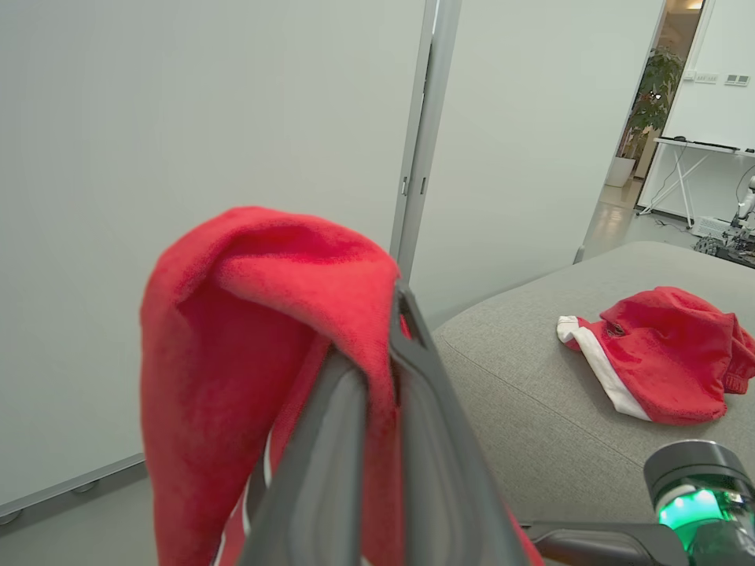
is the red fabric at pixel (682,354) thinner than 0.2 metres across Yes
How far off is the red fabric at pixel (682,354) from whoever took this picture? 41.1 centimetres
